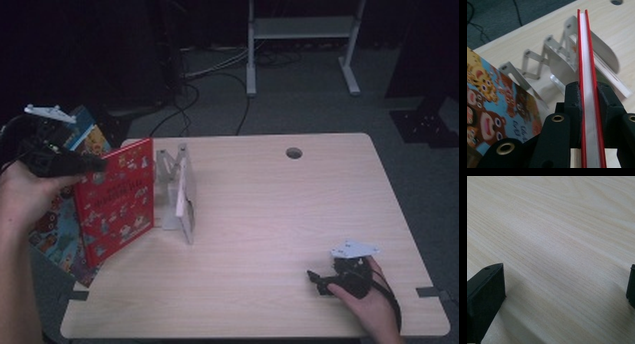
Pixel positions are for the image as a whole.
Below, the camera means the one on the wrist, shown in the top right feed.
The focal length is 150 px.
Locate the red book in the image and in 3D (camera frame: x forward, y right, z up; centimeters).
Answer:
(589,63), at (11.9, 3.1, 1.7)

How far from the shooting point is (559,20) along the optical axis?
1.711 feet

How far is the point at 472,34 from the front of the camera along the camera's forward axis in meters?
1.426

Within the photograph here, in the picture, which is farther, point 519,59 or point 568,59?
point 519,59

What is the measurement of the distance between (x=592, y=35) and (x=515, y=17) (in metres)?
1.358

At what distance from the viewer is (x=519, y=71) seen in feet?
1.053

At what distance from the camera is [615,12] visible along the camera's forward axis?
51.2 cm

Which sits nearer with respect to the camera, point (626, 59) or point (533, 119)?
point (533, 119)

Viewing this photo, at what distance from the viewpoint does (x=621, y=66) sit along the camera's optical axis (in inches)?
16.69

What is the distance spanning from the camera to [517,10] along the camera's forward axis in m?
1.498

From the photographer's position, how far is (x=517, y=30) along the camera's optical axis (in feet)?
1.717

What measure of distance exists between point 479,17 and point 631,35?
145.3cm

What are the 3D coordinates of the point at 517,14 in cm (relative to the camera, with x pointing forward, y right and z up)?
(147.5, -30.3, 65.1)

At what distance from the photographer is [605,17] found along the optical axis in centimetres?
50.7

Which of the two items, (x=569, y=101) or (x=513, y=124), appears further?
(x=513, y=124)

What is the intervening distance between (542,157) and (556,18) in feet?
1.768

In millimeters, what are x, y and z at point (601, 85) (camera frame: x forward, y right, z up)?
(94, 33, -1)

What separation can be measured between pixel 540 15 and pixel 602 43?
1.315m
